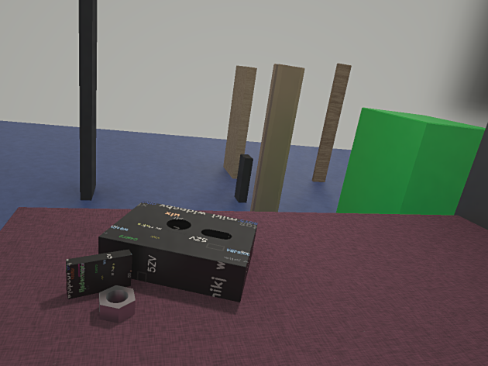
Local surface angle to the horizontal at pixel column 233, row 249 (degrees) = 0
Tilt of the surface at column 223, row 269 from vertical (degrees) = 0
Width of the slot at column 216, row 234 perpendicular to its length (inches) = 1
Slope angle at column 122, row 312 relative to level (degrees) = 90
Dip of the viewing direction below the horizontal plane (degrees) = 18
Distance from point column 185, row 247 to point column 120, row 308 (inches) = 4
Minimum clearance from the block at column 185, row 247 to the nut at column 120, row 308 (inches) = 2
